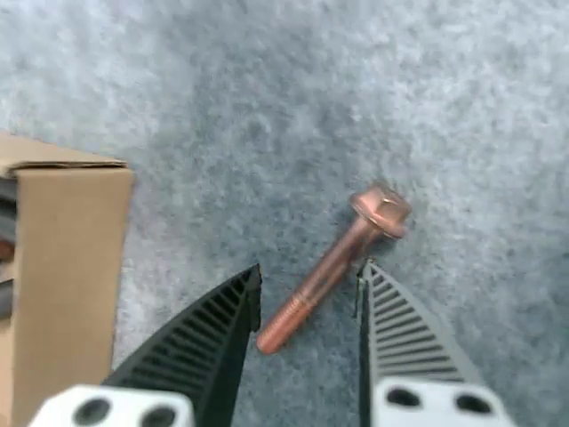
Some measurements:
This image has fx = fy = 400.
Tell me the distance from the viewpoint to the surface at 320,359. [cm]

That's 14.8 cm.

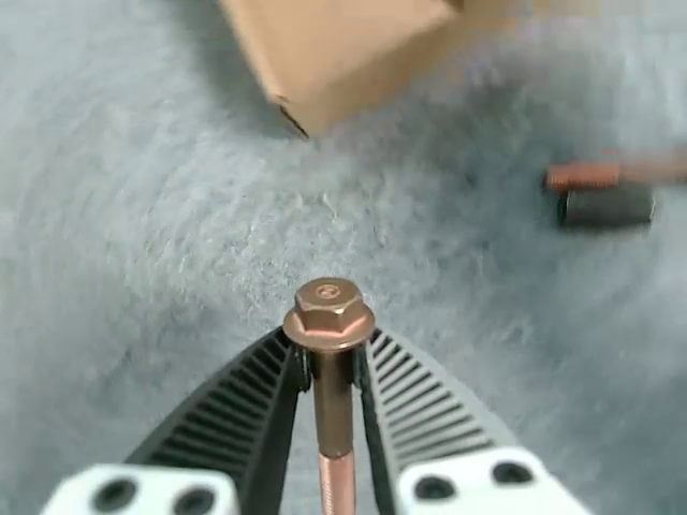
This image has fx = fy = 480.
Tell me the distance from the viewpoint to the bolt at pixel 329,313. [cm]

That's 10.9 cm.

